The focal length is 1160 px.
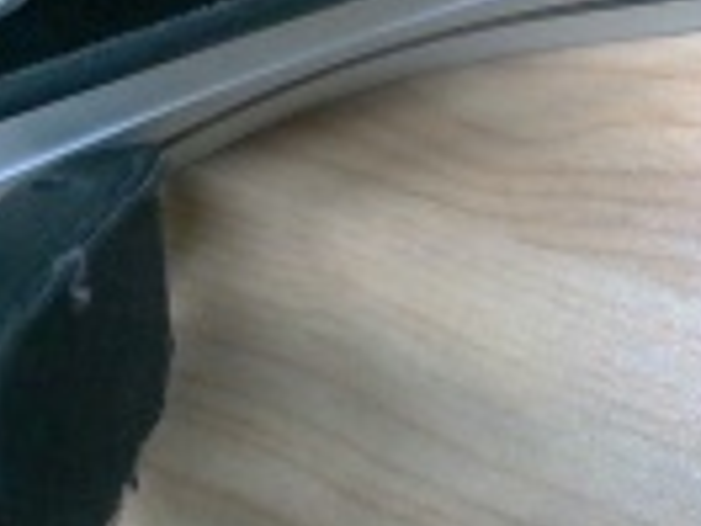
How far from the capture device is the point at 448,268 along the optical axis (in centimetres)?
11.1

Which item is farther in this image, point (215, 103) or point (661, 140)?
point (661, 140)

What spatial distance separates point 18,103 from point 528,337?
52mm

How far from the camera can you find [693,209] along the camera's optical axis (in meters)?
0.112

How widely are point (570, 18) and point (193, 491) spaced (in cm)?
5.7

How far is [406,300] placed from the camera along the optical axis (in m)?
0.110

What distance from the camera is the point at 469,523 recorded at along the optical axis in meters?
0.102

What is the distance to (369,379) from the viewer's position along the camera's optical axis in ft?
0.353

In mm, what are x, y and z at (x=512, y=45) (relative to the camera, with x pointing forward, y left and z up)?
(116, -17, 22)

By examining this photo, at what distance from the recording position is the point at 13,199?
0.259 feet

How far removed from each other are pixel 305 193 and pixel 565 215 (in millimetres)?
26

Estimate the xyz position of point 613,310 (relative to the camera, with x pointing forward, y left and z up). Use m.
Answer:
(0.108, -0.025, -0.004)

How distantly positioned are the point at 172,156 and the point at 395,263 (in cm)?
2.3

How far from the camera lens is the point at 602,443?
0.339ft

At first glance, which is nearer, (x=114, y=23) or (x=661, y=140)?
(x=114, y=23)

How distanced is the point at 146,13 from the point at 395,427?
0.044 metres

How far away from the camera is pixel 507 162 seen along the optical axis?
0.115 metres

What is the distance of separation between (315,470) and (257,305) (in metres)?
0.017

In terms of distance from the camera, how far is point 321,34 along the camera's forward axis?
93 millimetres

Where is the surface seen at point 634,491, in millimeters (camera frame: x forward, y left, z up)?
(101, -25, -20)
